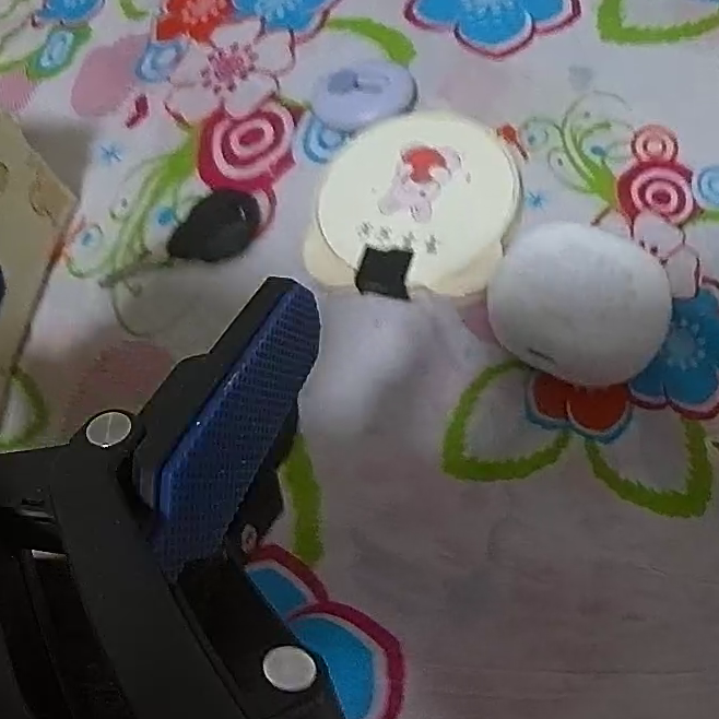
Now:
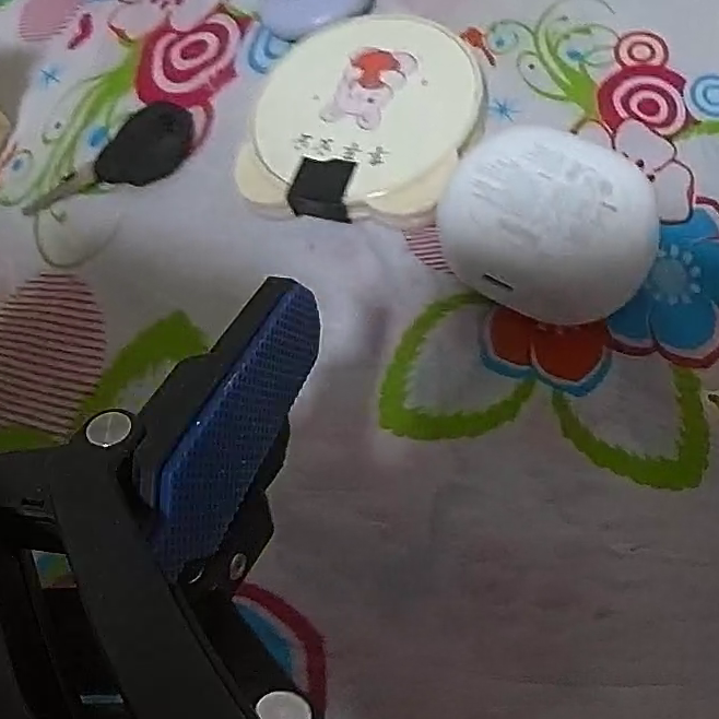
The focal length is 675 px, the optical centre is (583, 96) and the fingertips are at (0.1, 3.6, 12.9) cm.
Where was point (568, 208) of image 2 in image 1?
[597, 293]
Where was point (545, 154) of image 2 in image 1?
[576, 249]
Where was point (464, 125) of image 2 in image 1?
[505, 217]
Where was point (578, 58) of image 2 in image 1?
[600, 153]
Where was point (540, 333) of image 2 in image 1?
[574, 393]
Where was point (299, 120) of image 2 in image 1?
[360, 211]
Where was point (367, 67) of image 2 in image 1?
[417, 163]
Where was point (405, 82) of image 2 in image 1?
[451, 178]
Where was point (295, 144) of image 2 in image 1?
[358, 233]
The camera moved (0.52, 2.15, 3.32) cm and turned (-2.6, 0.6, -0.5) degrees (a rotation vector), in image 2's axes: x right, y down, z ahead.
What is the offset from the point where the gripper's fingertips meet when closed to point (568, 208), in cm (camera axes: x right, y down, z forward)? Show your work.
In image 1: (597, 293)
Lens distortion: too large to triangulate
Depth by eye ≈ 15.4 cm
Right of the camera = (x − centre x) × depth / focal length = (568 − 583) × 15.4 / 675 = -0.3 cm
Down from the camera = (y − centre y) × depth / focal length = (208 − 96) × 15.4 / 675 = 2.6 cm
From the fingertips = (right, down, depth) − fingertips = (-0.3, 2.6, 15.4) − (0.1, 3.6, 12.9) = (-0.4, -1.0, 2.5) cm
Is that point where the fingertips would close? no
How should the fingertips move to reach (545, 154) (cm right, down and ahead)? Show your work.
In image 1: (576, 249)
Lens distortion: small
Corrected for the turn = (576, 249) rotated by (2.6, -0.6, 0.5) degrees = (568, 217)
Disparity in y = 217 − 154 = 63 px
Pixels from centre = 217 − 96 = 121 px
Depth = (focal length × move down − pixels from centre × move ahead) / disparity = (675 × 2.15 − 121 × 3.32) / 63 = (1451.25 − 401.72) / 63 = 1049.53 / 63 = 16.7 cm
Right of the camera = (x − centre x) × depth / focal length = (545 − 583) × 16.7 / 675 = -0.9 cm
Down from the camera = (y − centre y) × depth / focal length = (154 − 96) × 16.7 / 675 = 1.4 cm
From the fingertips = (right, down, depth) − fingertips = (-0.9, 1.4, 16.7) − (0.1, 3.6, 12.9) = (-1.0, -2.2, 3.8) cm
Is that point where the fingertips would close? no
